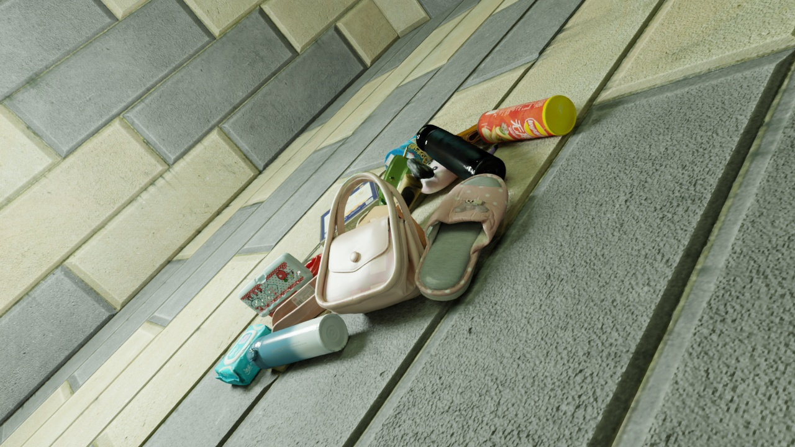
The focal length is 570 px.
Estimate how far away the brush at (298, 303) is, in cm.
111.4
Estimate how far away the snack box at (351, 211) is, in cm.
139.9
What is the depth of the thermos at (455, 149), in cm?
110.8
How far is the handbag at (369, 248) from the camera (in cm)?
95.2
